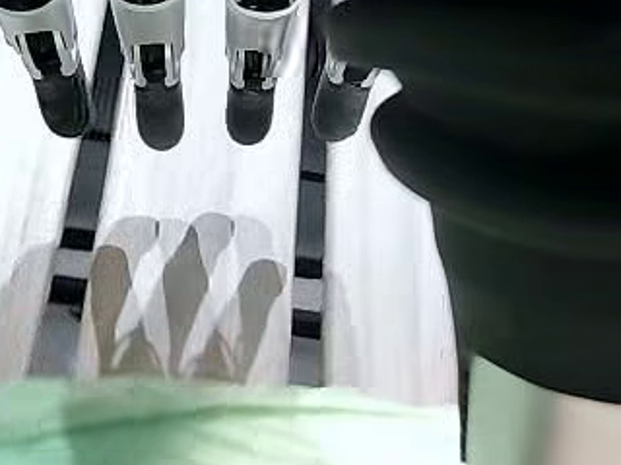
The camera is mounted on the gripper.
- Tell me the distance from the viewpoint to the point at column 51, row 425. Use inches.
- 6.3in
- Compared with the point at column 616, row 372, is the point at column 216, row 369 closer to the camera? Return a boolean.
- false
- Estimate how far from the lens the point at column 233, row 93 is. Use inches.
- 6.7in
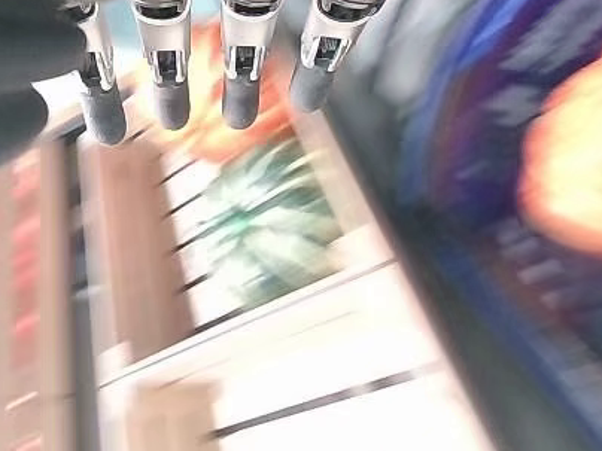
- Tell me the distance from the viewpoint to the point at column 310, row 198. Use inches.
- 21.8in
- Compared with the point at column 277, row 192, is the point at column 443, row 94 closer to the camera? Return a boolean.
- true
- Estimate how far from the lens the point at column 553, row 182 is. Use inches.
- 18.0in
